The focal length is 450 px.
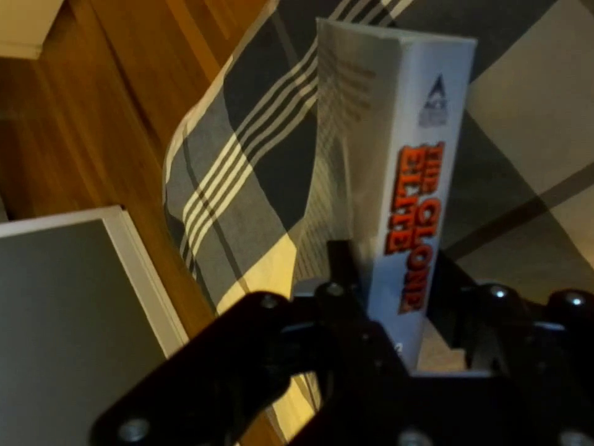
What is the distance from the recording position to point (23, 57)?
2074mm

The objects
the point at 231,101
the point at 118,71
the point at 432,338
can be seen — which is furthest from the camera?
the point at 118,71

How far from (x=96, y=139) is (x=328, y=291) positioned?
1988 mm

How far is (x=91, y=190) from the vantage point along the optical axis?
201.1 cm

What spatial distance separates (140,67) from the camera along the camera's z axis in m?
1.59

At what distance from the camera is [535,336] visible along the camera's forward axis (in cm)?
9.8

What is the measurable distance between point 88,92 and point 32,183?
2.815 feet

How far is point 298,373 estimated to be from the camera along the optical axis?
0.403 feet

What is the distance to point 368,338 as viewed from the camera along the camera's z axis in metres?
0.10

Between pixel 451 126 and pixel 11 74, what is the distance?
2775 mm

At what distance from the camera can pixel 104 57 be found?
1.72 meters

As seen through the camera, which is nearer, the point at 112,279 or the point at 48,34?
the point at 112,279

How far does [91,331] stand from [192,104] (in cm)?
84.6

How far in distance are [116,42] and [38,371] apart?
1.15m

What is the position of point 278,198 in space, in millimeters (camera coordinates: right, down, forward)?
(-14, -19, 359)

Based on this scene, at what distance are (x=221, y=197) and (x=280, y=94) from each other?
0.378ft

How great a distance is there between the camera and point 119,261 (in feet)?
5.73

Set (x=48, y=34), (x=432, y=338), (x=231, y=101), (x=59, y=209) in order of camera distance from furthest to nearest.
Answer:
(x=59, y=209) → (x=48, y=34) → (x=231, y=101) → (x=432, y=338)

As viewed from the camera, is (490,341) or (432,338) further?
(432,338)

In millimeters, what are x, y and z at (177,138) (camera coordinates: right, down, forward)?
(-130, -92, 497)

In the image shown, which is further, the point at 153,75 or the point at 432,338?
the point at 153,75

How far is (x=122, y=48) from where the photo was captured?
64.25 inches

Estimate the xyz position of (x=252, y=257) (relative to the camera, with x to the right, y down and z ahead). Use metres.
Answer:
(-0.038, 0.030, 0.393)
